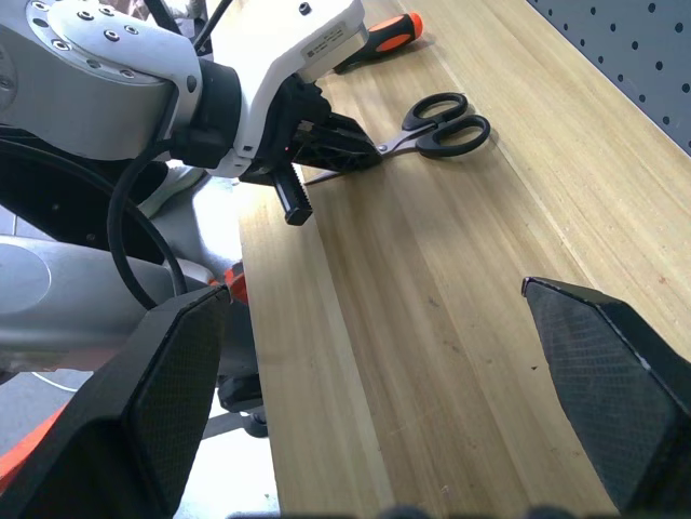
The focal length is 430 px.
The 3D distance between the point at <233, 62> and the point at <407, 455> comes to 0.22 m.
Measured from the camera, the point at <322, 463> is 0.22 m away.
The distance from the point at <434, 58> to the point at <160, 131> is 0.26 m.
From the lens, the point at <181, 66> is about 0.20 m away.
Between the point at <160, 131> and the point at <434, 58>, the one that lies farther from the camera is the point at <434, 58>.
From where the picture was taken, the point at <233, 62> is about 0.21 m away.
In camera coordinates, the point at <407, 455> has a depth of 0.22 m.
